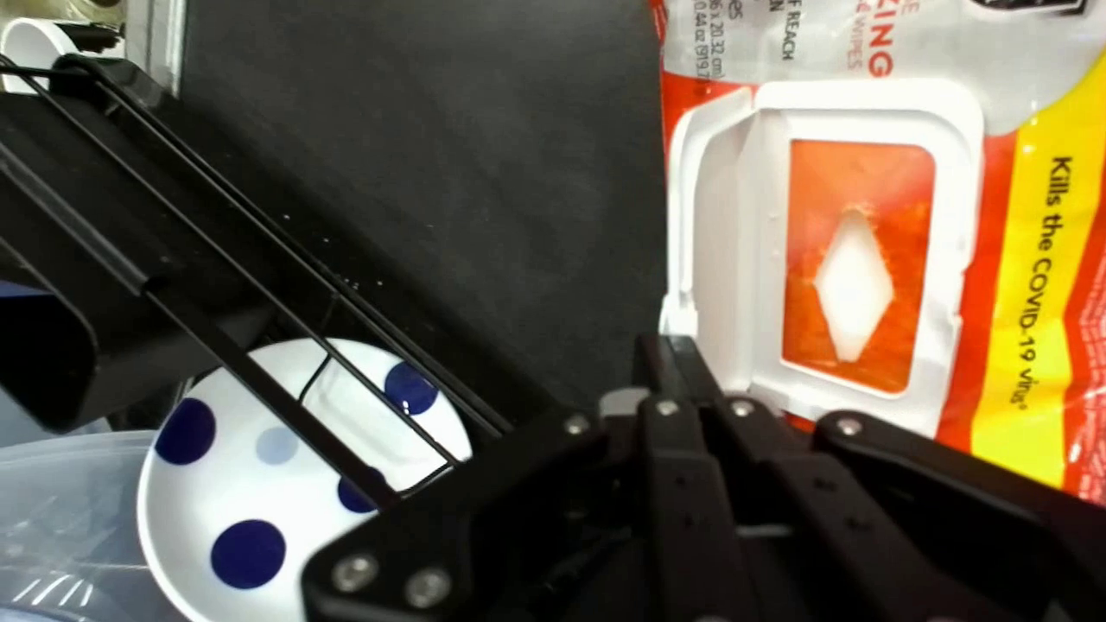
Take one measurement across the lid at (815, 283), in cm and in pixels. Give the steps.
Actual size ≈ 9.3 cm
Edge pixels: (804, 416), (832, 80)
Size in pixels = √((832 - 804)² + (416 - 80)²) = 337 px
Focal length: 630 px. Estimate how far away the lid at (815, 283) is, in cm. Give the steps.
Distance from the camera = focal length × actual size / size in pixels = 630 × 9.3 / 337 = 17.4 cm
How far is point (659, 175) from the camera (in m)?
0.260
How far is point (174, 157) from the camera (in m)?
0.318
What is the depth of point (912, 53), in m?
0.150
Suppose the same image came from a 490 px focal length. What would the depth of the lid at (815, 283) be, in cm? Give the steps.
Distance from the camera = focal length × actual size / size in pixels = 490 × 9.3 / 337 = 13.5 cm
